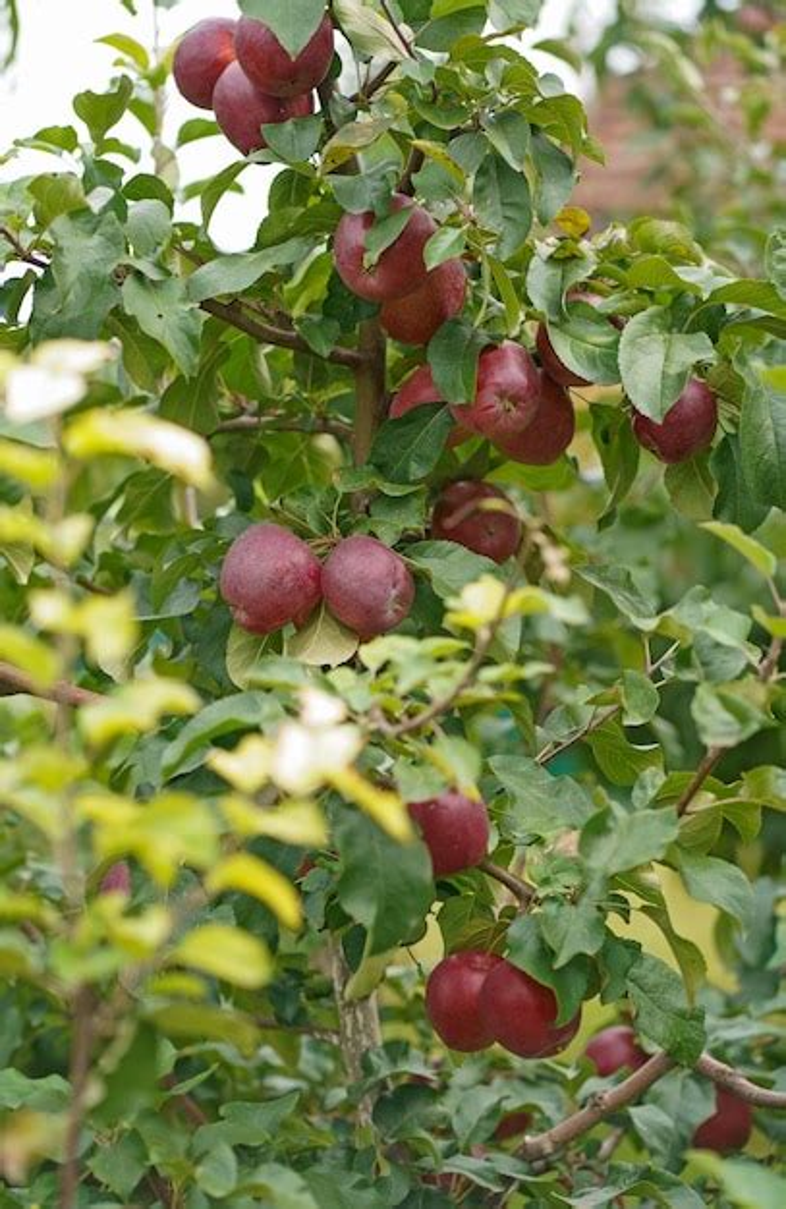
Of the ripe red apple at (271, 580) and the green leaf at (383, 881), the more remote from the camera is the ripe red apple.
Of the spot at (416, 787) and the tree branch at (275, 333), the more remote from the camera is the tree branch at (275, 333).
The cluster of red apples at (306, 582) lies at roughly 2.10 m from the camera.
